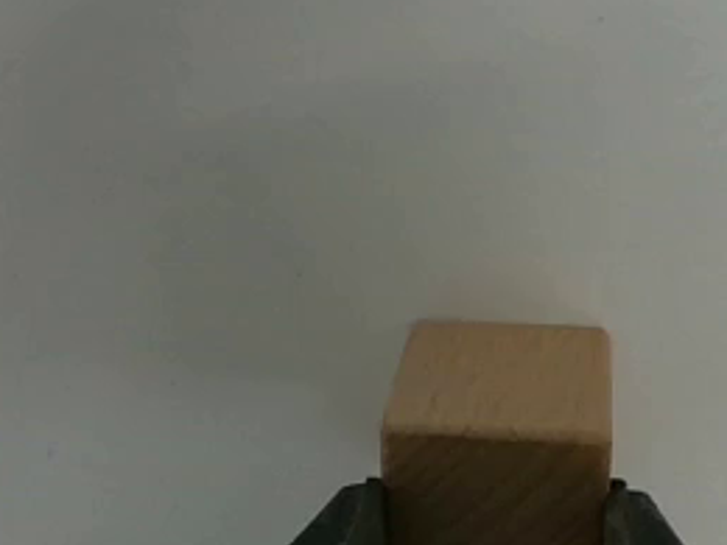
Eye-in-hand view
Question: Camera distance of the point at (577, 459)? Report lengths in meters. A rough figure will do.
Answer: About 0.14 m

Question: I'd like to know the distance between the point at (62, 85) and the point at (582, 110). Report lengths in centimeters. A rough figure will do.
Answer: About 7 cm

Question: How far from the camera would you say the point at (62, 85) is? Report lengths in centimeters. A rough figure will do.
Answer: About 16 cm

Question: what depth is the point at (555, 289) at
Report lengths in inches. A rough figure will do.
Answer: About 6 in

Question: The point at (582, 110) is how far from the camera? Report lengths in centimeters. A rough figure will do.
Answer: About 15 cm

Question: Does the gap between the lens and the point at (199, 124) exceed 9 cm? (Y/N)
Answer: Y

